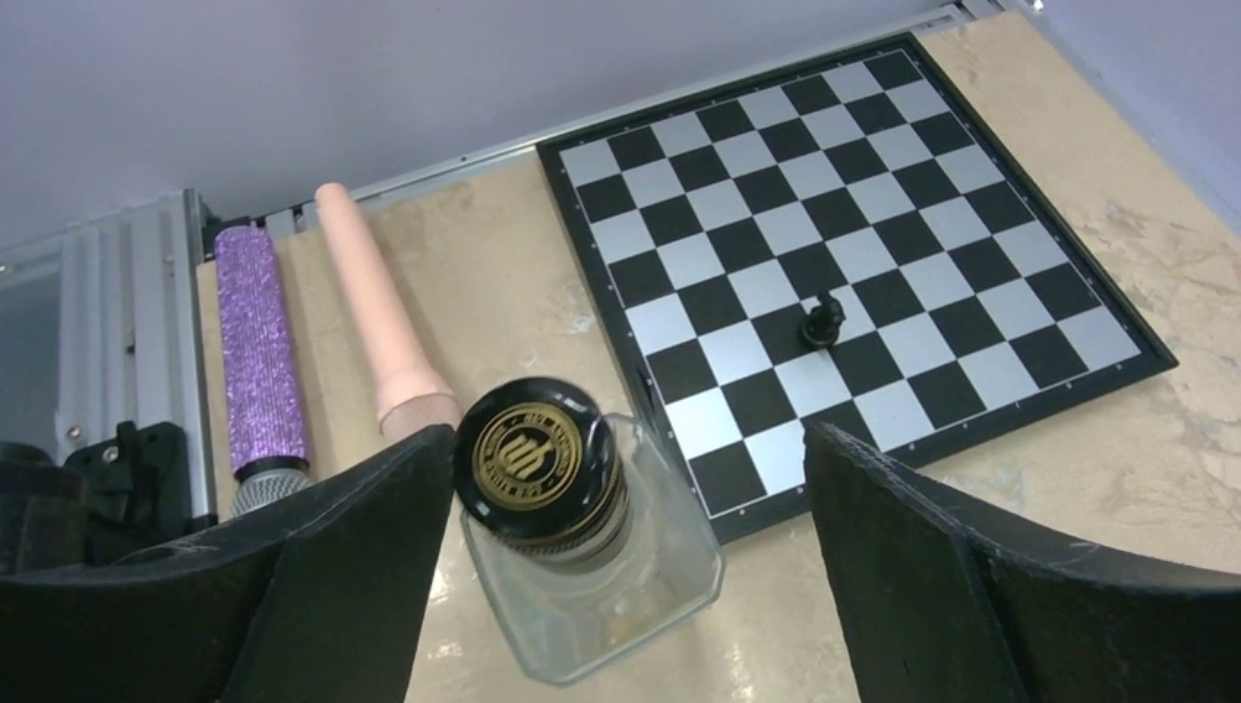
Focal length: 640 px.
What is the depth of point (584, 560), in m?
0.13
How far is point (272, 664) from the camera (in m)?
0.07
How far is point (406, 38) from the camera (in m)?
0.44
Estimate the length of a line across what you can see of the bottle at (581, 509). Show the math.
Physical size: about 6.1 cm
Endpoints: (476, 567), (669, 462)
Apparent size = sqrt((669 - 476)^2 + (567 - 462)^2) = 220 px
